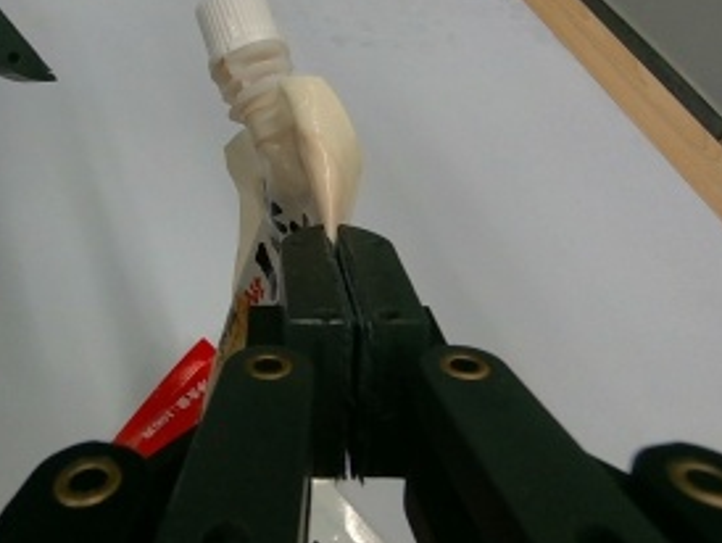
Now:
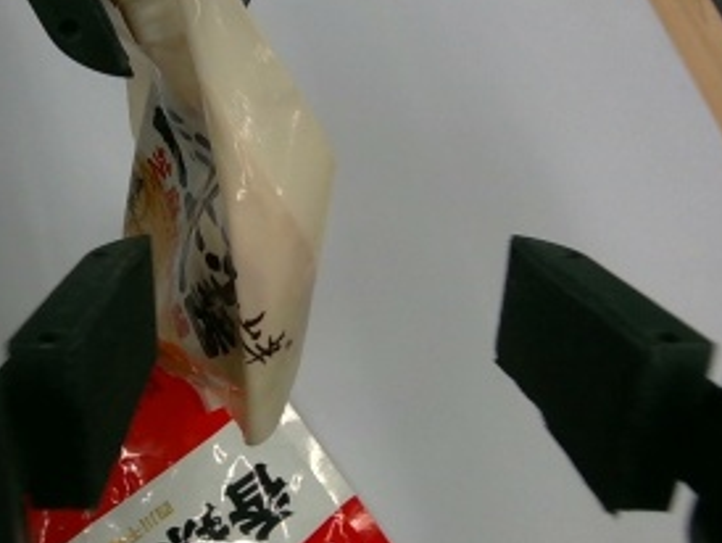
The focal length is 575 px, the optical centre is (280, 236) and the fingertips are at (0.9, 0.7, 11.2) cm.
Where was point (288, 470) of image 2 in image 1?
[328, 534]
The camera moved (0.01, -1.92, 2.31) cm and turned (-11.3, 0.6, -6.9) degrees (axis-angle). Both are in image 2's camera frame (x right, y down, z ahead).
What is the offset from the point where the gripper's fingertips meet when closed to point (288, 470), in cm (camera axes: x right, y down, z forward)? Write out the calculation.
Same point in image 1: (328, 534)
Lens distortion: small
Corrected for the turn = (328, 534) rotated by (11.3, -0.6, 6.9) degrees = (292, 405)
Parallax in y = 405 - 470 = -65 px
Pixels from centre = 405 - 236 = 169 px
Depth = (focal length * move down - pixels from centre * move ahead) / parallax = (575 * (-1.92) - 169 * 2.31) / (-65) = (-1104 - 390.39) / (-65) = -1494.39 / (-65) = 23.0 cm
Right of the camera = (x - centre x) * depth / focal length = (288 - 280) * 23.0 / 575 = 0.3 cm
Down from the camera = (y - centre y) * depth / focal length = (470 - 236) * 23.0 / 575 = 9.4 cm
Offset = (right, down, depth) - fingertips = (0.3, 9.4, 23.0) - (0.9, 0.7, 11.2) = (-0.6, 8.7, 11.8) cm
Between the fingers? no
